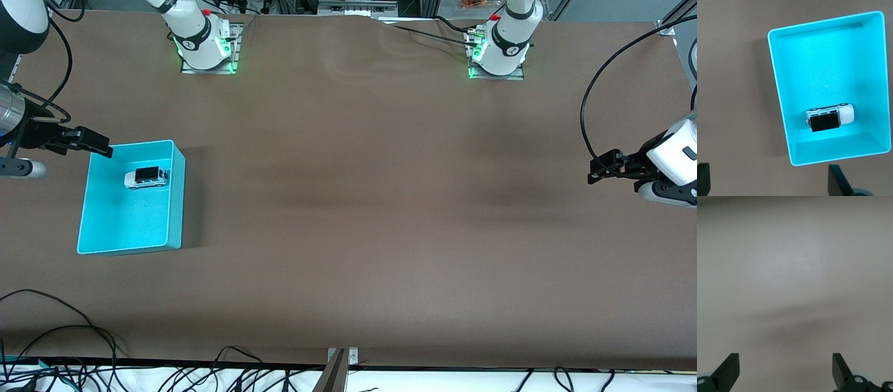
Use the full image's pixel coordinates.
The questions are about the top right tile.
Prompt: sideways offset the white jeep toy at (830, 117) vs gripper
Answer in centimetres. No need to be exact.
Response: 12 to the right

Prompt: What two moves in the plane normal to the approach direction would put the TCP in line with the cyan bin at (824, 63)? Answer in centimetres. No need to be exact.
Response: 12 to the right, 10 up

Prompt: if the hand moves 89 centimetres straight ahead, does it still fall short of the cyan bin at (824, 63)
Reply YES or NO.
Response: NO

Prompt: What forward advance puts the fingertips level with the white jeep toy at (830, 117)? Answer in centimetres. No need to be exact. Just the number.
Response: 31

